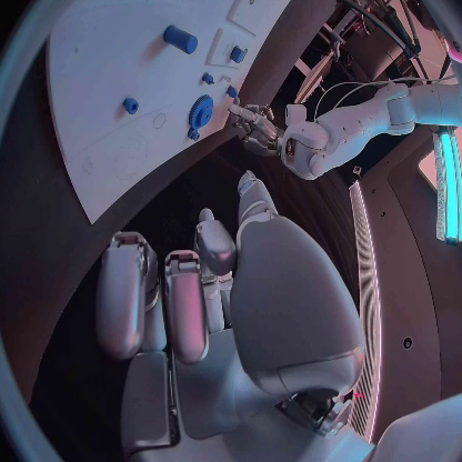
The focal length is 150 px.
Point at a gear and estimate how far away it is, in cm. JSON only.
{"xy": [200, 112], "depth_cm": 23.7}
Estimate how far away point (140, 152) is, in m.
0.182
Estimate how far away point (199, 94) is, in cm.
21.5
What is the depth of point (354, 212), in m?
2.087
